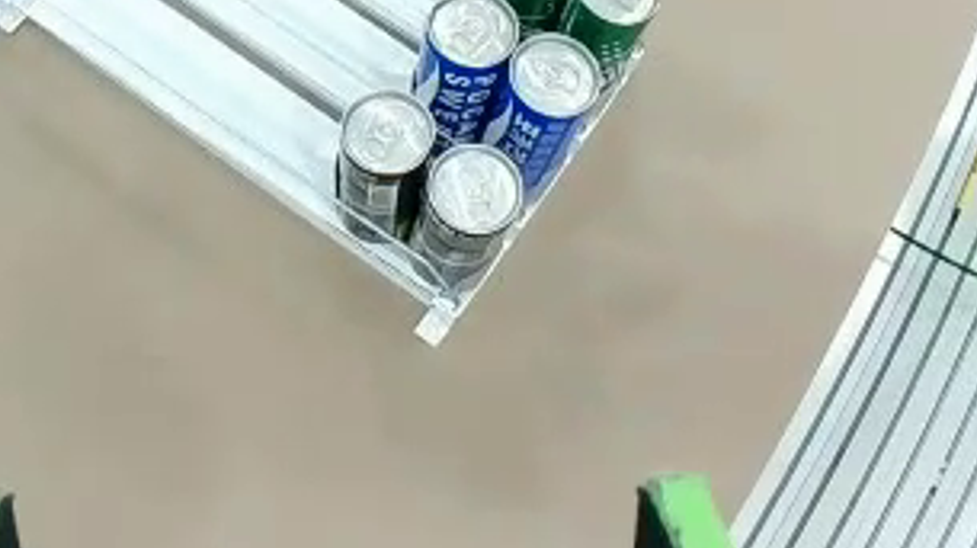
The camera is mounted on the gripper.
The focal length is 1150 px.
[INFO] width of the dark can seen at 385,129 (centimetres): 4.5
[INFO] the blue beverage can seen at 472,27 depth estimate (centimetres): 63.4
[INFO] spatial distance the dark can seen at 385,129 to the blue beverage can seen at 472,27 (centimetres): 7.5
